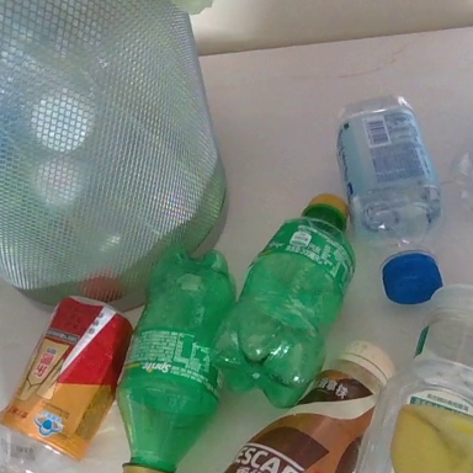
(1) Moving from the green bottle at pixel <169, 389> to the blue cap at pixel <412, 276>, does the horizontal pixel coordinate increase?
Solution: Yes
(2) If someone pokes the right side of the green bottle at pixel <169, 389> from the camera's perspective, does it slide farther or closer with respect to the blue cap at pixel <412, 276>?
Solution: Farther
